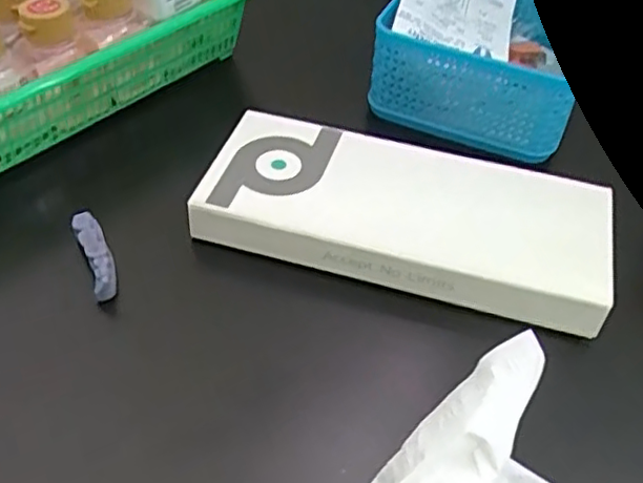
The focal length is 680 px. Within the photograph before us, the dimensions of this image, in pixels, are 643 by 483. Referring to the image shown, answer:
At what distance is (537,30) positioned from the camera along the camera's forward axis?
48.7 centimetres

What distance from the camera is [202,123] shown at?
486 millimetres

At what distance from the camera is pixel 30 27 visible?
0.39m

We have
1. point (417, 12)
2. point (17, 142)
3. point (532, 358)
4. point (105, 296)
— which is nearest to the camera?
point (532, 358)

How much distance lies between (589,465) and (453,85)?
22.8 cm

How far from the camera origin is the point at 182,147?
0.48 meters

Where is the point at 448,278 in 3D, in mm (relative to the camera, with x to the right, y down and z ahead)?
(62, 18, 332)

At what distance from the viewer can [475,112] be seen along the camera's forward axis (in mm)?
422

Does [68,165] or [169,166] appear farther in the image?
[169,166]

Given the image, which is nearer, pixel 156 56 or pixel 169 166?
pixel 156 56

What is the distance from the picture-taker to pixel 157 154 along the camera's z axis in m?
0.47

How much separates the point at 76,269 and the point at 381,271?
183 mm

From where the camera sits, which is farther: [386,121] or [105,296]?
[386,121]

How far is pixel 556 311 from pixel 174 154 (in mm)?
280

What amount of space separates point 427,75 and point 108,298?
9.03 inches

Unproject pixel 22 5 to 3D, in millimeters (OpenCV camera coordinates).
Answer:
(-175, -138, 395)

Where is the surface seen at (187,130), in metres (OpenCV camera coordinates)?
(-0.094, -0.078, 0.477)

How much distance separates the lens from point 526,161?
0.42 metres

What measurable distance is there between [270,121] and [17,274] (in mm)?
173

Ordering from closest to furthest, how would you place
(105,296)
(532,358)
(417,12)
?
(532,358) < (105,296) < (417,12)

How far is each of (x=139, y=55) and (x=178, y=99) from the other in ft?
0.19

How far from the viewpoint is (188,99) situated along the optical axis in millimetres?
475

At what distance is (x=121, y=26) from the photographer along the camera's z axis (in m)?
0.42
